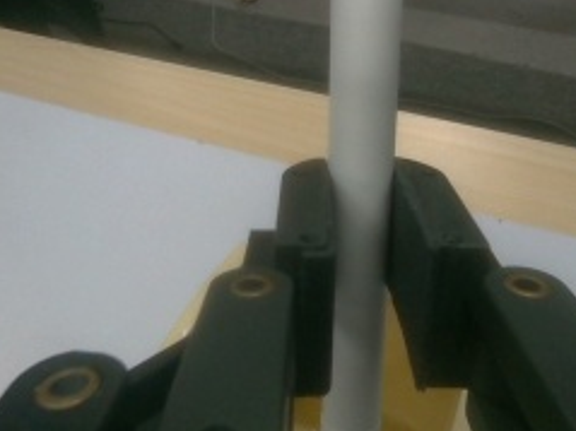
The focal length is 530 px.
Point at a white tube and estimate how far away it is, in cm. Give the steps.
Pixel: (362, 191)
Endpoints: (332, 165), (392, 166)
Apparent size = √((392 − 332)² + (166 − 165)²) = 60 px
True size ≈ 1.1 cm
Depth = focal length × true size / apparent size = 530 × 1.1 / 60 = 9.7 cm
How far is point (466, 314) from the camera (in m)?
0.074
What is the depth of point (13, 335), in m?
0.270
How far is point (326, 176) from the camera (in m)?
0.094
